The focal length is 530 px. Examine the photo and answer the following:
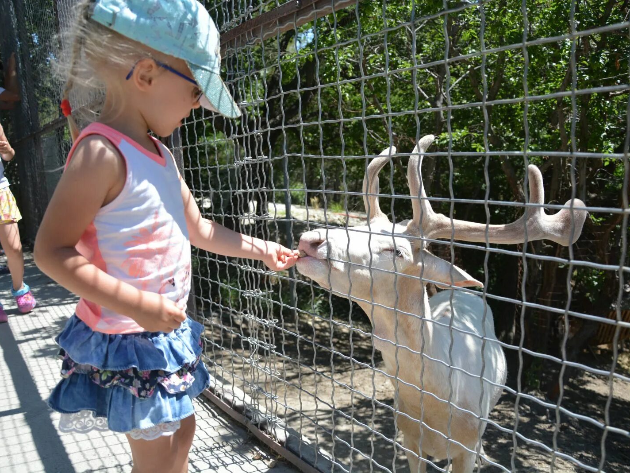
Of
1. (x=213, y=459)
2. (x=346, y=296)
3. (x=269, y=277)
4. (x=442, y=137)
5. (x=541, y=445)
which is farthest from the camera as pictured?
(x=442, y=137)

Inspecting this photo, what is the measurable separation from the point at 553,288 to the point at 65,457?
18.5 ft

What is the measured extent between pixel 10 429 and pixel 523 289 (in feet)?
9.33

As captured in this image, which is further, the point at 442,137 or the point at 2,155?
the point at 442,137

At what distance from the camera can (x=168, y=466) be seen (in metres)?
1.72

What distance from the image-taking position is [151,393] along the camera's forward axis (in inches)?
62.4

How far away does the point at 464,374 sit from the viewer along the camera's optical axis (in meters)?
2.67

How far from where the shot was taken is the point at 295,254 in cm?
230

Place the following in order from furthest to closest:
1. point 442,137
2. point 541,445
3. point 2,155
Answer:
point 442,137
point 2,155
point 541,445

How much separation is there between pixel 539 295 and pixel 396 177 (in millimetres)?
2778

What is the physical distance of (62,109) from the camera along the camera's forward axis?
72.3 inches

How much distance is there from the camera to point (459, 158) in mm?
7909

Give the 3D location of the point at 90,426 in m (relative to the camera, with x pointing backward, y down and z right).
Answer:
(-1.71, 0.60, -0.71)

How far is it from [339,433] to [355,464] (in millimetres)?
801

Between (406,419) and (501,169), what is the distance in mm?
5449

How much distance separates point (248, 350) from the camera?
6672 millimetres

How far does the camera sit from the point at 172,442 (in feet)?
5.68

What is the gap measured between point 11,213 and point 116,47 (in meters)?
3.65

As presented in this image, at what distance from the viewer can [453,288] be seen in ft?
5.85

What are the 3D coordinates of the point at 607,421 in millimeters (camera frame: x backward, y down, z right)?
(-1266, 442, 700)

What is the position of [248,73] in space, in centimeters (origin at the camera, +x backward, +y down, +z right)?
(-278, -85, -34)

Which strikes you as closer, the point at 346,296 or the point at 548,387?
the point at 346,296

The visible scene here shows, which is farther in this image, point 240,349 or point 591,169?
point 240,349
